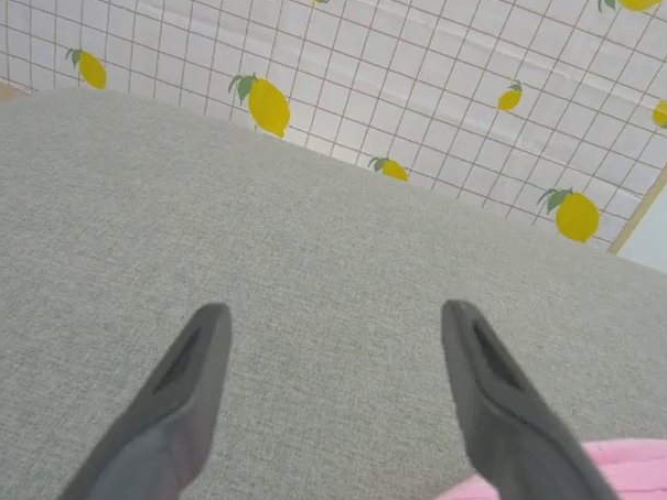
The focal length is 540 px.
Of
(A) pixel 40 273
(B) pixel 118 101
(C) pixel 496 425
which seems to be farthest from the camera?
(B) pixel 118 101

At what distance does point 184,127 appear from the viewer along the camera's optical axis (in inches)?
17.95

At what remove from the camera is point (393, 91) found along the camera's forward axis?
95.2 cm

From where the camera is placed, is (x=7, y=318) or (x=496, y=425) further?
(x=7, y=318)

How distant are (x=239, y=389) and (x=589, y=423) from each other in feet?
0.594

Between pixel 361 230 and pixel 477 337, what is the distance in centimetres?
26.9

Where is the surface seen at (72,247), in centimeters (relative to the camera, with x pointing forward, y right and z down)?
(28.7, -14.1, -0.2)

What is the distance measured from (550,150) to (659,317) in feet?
1.999

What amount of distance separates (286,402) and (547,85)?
83.0 centimetres

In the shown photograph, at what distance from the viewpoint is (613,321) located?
37.4 centimetres

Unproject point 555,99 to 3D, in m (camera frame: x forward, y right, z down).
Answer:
(0.914, 0.360, -0.246)

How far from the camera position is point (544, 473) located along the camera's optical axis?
8.3 centimetres

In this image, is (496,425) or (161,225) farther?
(161,225)

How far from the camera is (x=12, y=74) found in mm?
1056

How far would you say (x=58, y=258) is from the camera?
27.7 centimetres

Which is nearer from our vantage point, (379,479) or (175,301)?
(379,479)

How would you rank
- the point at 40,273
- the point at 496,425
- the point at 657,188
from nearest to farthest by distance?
the point at 496,425
the point at 40,273
the point at 657,188

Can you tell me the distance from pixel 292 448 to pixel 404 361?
0.272ft

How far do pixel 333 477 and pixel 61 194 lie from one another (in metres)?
0.237

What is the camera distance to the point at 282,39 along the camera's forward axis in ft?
3.081

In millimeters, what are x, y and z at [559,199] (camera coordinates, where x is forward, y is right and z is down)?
(988, 400, -90)

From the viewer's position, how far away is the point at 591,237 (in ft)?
3.295

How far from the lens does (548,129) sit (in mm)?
937
